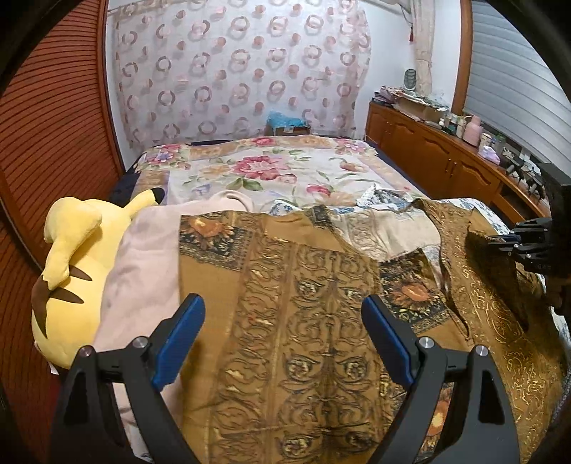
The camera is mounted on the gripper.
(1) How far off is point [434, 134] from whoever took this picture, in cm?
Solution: 117.7 cm
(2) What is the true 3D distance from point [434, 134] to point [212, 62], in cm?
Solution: 178.5 cm
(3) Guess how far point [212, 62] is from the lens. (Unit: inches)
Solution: 50.3 in
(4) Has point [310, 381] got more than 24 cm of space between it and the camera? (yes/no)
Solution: No
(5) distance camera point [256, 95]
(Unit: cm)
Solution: 156.9 cm
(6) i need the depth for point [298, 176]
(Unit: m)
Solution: 0.913 m
